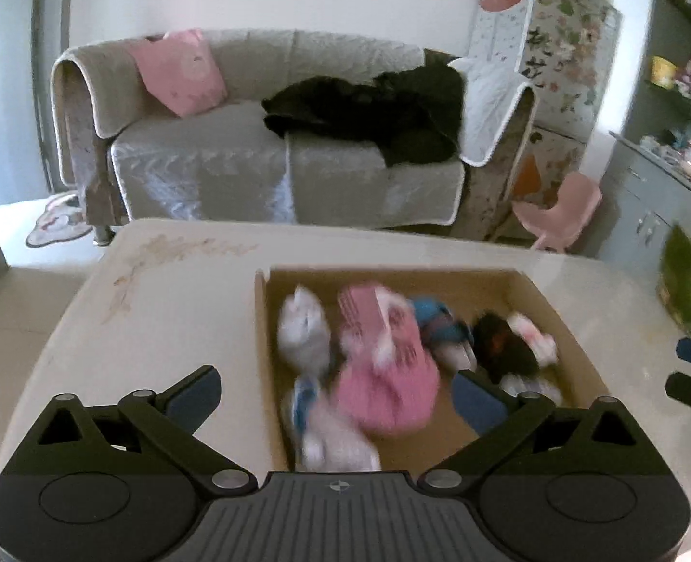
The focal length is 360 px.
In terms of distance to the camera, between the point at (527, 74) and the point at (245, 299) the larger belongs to the point at (527, 74).
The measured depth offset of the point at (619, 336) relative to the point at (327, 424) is 20.1 cm.
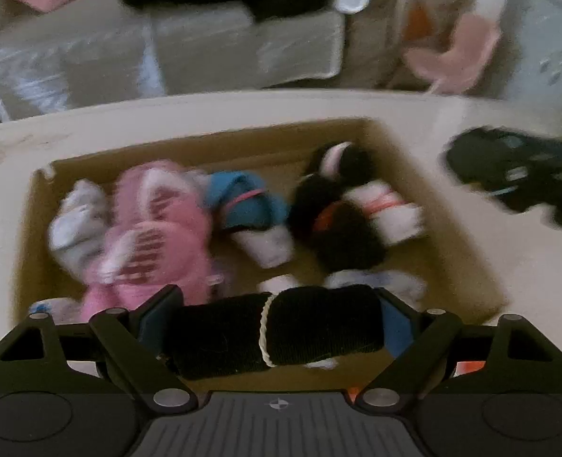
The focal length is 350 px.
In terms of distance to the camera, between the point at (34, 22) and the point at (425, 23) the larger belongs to the point at (425, 23).
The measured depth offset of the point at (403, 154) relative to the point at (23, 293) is 11.5 cm.
